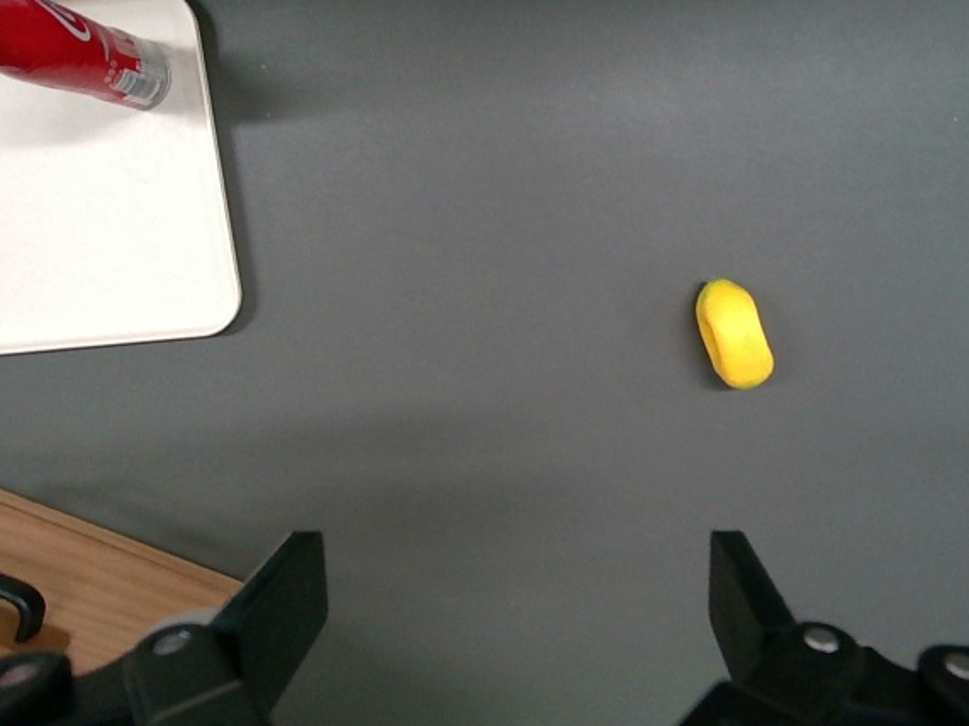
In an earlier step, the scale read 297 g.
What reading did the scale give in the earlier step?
The scale read 297 g.
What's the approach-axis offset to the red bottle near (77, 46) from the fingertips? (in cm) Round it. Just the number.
26
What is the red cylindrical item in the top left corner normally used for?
Holding a drink
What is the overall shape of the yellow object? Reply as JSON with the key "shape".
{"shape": "elongated and rounded"}
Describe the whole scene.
A grey surface is seen from above, with the two black fingers of a gripper reaching in from the bottom edge. A small yellow object lies on the right, and a red container with a barcode rests on a white tray-like item at the top left. Part of a wooden item with a black handle is visible at the bottom left.
